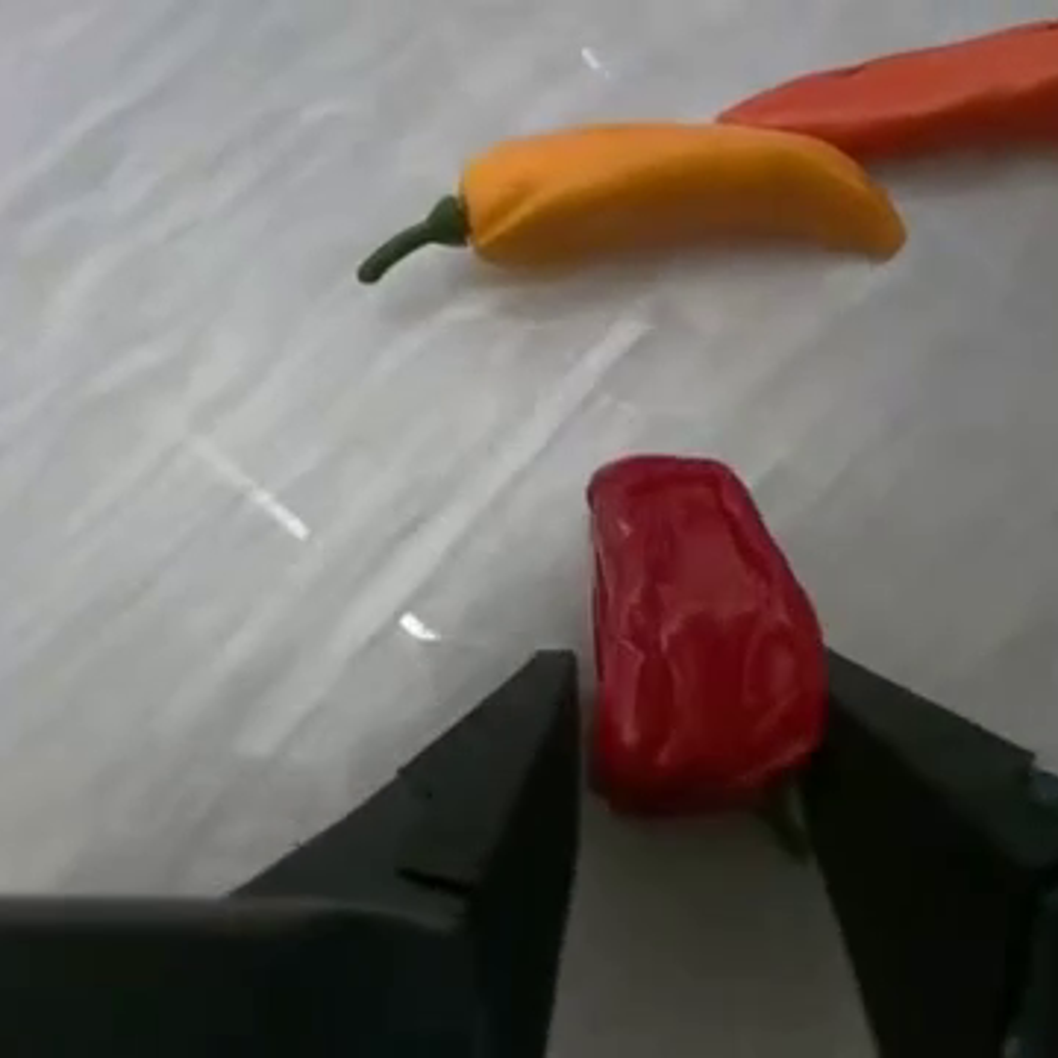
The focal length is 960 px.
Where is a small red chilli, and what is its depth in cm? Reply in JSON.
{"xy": [700, 592], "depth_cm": 8.9}
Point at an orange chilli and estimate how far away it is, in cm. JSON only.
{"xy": [656, 189], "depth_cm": 10.6}
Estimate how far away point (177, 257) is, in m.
0.113
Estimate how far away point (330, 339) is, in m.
0.112
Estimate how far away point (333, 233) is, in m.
0.114
